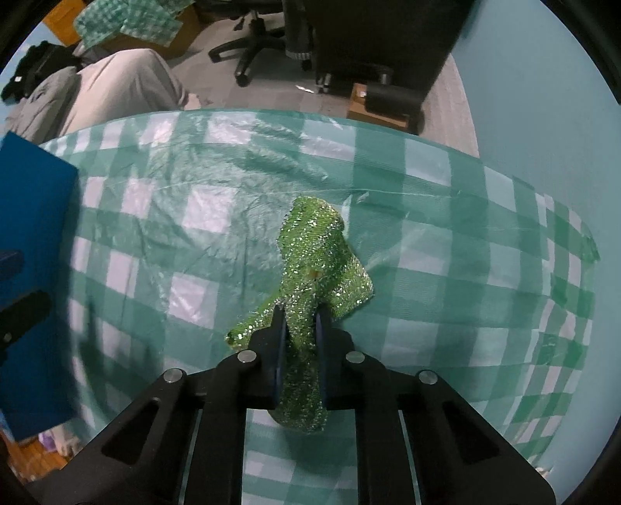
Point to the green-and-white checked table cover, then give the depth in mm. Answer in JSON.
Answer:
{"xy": [175, 218], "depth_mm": 144}

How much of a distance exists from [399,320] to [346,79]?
102.4 cm

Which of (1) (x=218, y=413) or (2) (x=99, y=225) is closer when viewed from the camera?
(1) (x=218, y=413)

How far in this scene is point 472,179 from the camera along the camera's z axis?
13.4 centimetres

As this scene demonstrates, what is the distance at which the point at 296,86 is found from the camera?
92.0 cm

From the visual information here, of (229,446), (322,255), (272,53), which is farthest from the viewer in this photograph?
(272,53)

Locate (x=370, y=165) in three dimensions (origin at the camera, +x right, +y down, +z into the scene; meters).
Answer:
(0.045, -0.054, 0.140)

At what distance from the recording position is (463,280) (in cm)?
12.8

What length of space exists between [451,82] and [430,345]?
2.676 feet

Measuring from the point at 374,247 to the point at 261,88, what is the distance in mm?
1128

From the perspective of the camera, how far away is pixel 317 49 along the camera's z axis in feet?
2.104

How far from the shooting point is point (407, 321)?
0.128 meters

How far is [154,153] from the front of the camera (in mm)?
151

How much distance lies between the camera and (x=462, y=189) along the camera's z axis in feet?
0.440

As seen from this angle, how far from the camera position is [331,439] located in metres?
0.122

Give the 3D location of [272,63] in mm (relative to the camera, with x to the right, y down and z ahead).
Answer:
(-141, -961, 942)

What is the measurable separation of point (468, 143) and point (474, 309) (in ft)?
1.871

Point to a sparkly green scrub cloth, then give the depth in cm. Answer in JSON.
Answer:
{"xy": [318, 256], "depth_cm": 11.3}
